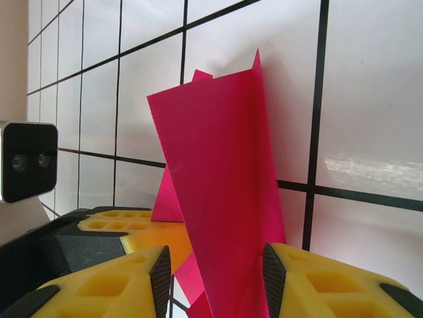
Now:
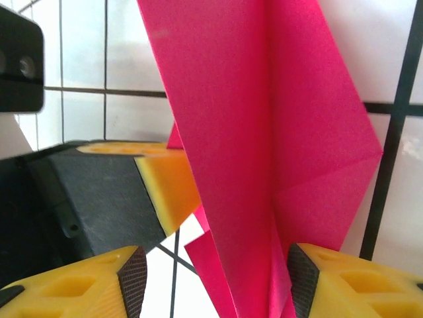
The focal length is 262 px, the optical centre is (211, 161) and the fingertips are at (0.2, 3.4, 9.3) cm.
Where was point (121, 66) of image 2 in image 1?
[129, 137]
